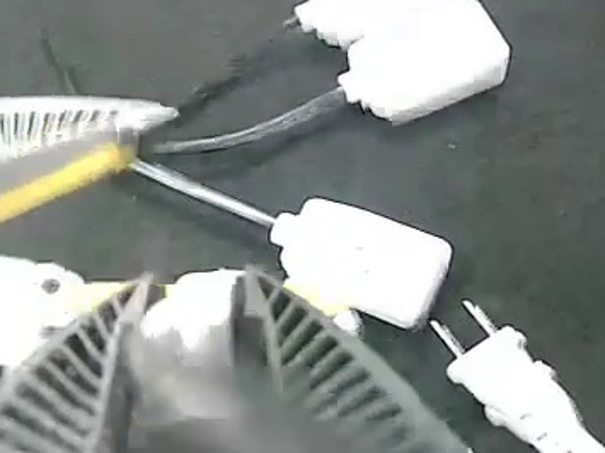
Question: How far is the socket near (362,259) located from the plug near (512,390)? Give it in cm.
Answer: Going straight from the socket to the plug covers 6 centimeters.

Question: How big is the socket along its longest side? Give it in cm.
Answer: At its longest, the socket measures roughly 6 centimeters.

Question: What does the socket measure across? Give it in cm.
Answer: The real-world width of the socket is close to 3 centimeters.

